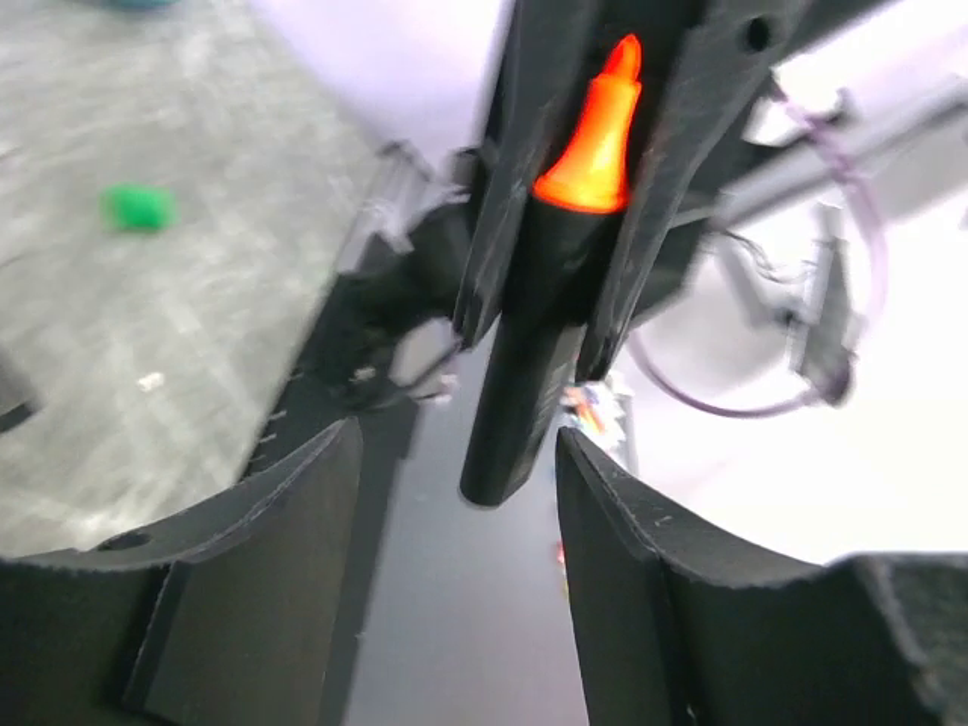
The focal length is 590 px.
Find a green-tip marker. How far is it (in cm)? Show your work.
Position in the image: (132, 207)
Endpoints: (105, 207), (173, 207)
Size in the image = 173 - 105 = 68 px
Physical size ≈ 4.4 cm
Distance from the camera = focal length × physical size / size in the image = 590 × 4.4 / 68 = 38.2 cm
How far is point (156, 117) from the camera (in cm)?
42.8
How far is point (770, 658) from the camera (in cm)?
4.5
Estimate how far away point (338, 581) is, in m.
0.128
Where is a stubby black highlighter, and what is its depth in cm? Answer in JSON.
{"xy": [580, 197], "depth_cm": 10.6}
